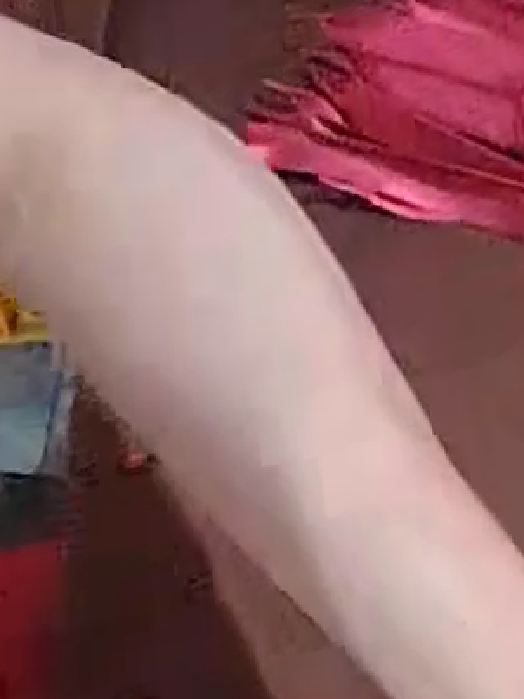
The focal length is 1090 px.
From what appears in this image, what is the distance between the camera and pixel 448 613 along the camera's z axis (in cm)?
22.9

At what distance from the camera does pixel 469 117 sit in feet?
1.437

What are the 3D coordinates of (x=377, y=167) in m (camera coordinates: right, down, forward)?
(0.048, -0.075, 0.445)

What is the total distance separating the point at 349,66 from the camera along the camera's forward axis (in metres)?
0.462

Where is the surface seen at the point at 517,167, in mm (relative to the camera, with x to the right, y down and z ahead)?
(105, -74, 434)

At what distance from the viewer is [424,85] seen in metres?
0.446

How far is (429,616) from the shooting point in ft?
0.751

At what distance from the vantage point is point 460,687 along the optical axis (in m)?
0.224

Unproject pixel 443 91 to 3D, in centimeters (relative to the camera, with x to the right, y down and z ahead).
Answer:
(7.6, -10.8, 44.3)

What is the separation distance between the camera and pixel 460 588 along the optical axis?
230mm

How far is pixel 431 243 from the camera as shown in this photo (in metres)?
0.437

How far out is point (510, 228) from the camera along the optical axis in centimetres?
43.3

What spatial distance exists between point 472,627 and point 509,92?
26.8 cm
